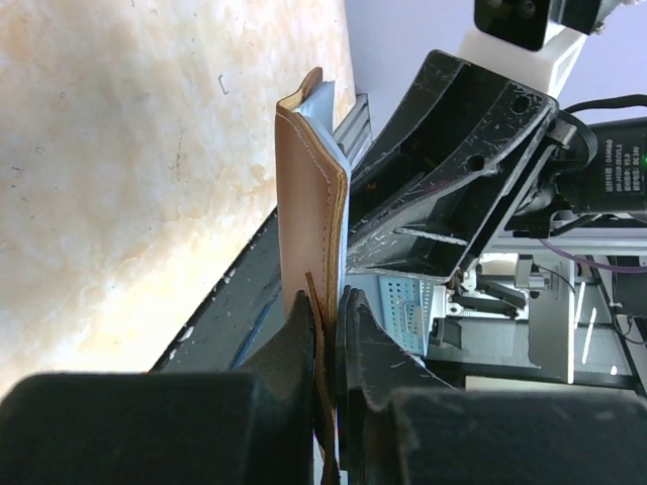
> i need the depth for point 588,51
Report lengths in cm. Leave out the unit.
63
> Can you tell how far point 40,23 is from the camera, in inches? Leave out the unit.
7
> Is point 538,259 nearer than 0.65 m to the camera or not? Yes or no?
No
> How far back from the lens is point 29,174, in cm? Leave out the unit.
18
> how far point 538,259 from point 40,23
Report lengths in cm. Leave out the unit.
105
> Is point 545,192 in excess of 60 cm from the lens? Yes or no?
No
